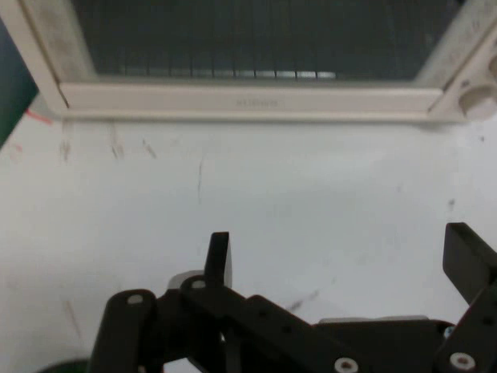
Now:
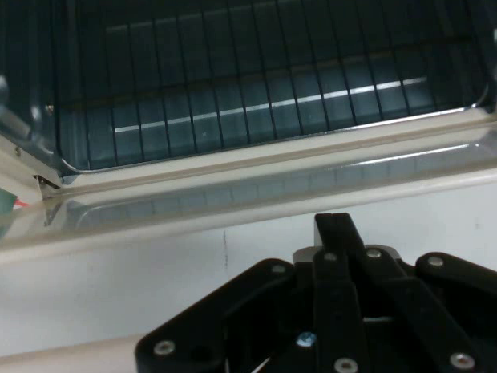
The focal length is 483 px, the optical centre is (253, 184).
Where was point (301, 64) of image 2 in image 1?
[283, 32]
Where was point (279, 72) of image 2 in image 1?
[264, 34]
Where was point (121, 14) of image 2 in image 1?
out of view
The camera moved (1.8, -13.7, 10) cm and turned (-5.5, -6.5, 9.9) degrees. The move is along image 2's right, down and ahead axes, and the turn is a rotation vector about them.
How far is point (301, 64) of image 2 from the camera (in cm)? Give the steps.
Same point in image 1: (283, 32)
Lens distortion: small
With the camera's turn undone = (283, 32) rotated by (5.5, 6.5, -9.9) degrees = (308, -30)
Disparity in y = -30 − 64 = -94 px
Pixels from centre = -30 − 184 = -214 px
Depth = (focal length × move down − pixels from centre × move ahead) / disparity = (483 × (-13.7) − (-214) × 10) / (-94) = (-6617.1 − (-2140)) / (-94) = -4477.1 / (-94) = 47.6 cm
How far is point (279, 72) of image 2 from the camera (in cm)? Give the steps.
Same point in image 1: (264, 34)
Lens distortion: small
With the camera's turn undone = (264, 34) rotated by (5.5, 6.5, -9.9) degrees = (289, -24)
Disparity in y = -24 − 72 = -96 px
Pixels from centre = -24 − 184 = -208 px
Depth = (focal length × move down − pixels from centre × move ahead) / disparity = (483 × (-13.7) − (-208) × 10) / (-96) = (-6617.1 − (-2080)) / (-96) = -4537.1 / (-96) = 47.3 cm
